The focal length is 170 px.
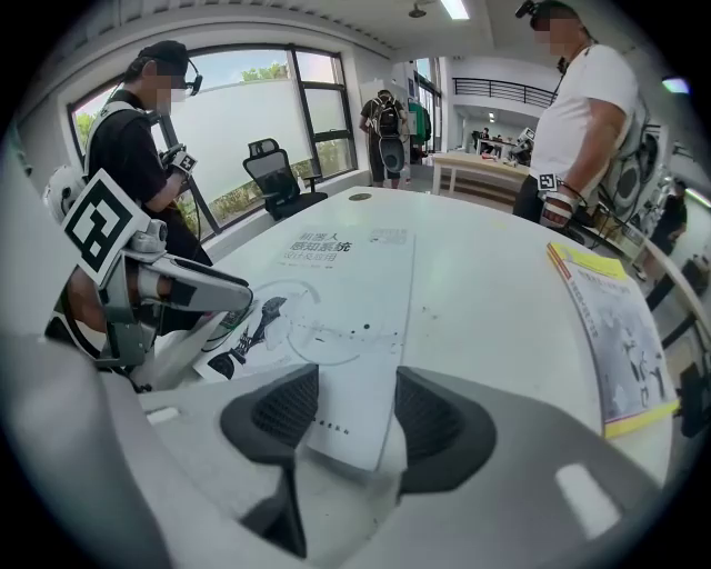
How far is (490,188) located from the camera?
208.3 centimetres

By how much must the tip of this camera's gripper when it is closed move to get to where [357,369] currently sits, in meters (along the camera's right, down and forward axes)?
(0.007, 0.008, 0.007)

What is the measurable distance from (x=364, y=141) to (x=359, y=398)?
3320mm

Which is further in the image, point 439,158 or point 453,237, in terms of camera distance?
point 439,158

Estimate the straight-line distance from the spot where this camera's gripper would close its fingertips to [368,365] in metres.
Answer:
0.02

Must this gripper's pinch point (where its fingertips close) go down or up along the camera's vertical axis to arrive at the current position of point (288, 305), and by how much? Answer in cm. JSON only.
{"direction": "up", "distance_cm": 3.2}

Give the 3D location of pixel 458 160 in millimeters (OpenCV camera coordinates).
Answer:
(693, -856, 892)

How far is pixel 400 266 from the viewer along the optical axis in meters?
0.19

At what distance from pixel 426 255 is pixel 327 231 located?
16.6 cm

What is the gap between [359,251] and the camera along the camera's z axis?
0.22m

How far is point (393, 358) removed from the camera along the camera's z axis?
0.12 m

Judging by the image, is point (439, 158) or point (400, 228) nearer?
point (400, 228)

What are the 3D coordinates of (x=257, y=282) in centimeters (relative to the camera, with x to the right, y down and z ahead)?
(-13.2, -0.2, 20.1)

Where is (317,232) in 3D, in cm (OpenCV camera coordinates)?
(-7.0, -8.9, 27.7)

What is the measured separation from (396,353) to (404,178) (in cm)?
297.7

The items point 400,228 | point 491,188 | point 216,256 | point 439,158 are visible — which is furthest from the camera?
point 491,188

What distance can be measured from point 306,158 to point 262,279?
262.3 cm

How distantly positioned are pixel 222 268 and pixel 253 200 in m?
2.12

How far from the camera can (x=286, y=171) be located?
152.5cm

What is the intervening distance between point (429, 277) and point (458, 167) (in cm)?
126.7

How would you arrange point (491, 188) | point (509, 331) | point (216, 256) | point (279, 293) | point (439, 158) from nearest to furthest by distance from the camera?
1. point (509, 331)
2. point (279, 293)
3. point (439, 158)
4. point (216, 256)
5. point (491, 188)

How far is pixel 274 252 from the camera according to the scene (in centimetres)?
25.2

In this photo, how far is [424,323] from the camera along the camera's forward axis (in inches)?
5.24

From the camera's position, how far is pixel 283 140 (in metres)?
1.67

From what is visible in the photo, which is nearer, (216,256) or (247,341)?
(247,341)

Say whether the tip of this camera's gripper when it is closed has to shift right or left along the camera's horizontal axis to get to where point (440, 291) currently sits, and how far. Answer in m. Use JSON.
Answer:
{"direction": "right", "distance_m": 0.089}

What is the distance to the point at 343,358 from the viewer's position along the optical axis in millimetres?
120
